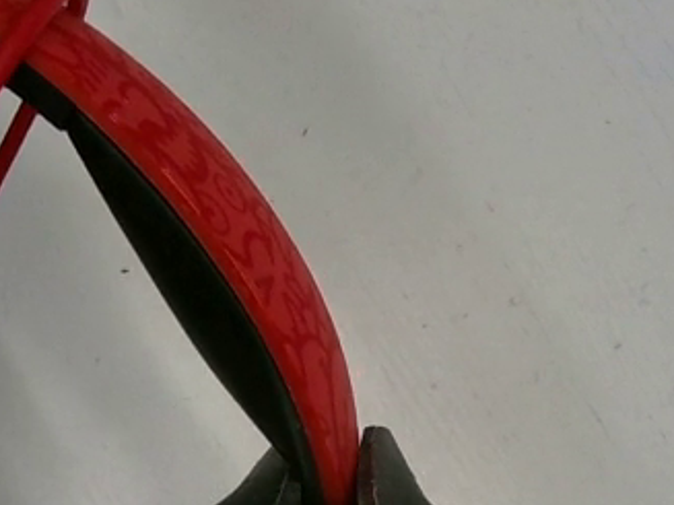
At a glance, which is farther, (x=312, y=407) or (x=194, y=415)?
(x=194, y=415)

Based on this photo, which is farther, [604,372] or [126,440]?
[604,372]

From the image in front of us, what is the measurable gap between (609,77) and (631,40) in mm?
22

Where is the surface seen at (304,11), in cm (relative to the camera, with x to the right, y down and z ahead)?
(-1.3, -9.8, 34.8)

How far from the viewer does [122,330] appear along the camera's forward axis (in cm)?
30.4

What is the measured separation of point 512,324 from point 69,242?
17.5 cm

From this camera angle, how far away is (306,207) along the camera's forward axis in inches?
12.83

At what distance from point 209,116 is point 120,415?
122 millimetres

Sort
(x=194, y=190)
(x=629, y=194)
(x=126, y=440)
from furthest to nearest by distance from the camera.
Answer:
1. (x=629, y=194)
2. (x=126, y=440)
3. (x=194, y=190)

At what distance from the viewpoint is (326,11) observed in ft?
1.146

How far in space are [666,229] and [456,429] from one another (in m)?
0.128

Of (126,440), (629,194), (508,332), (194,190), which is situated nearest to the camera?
(194,190)

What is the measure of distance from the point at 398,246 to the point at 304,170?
48 mm

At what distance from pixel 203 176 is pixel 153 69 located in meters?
0.237

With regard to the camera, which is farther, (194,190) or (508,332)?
(508,332)

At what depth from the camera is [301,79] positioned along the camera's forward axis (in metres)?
0.340

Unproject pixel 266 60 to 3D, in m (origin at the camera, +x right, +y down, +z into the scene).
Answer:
(-0.028, -0.076, 0.340)

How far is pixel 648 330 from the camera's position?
331 mm

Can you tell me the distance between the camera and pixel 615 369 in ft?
1.066

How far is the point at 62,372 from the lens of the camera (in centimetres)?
29.7

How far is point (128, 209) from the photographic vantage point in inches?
4.19

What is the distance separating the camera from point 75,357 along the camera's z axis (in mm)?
299

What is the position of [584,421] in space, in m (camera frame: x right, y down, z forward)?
(0.100, 0.068, 0.317)
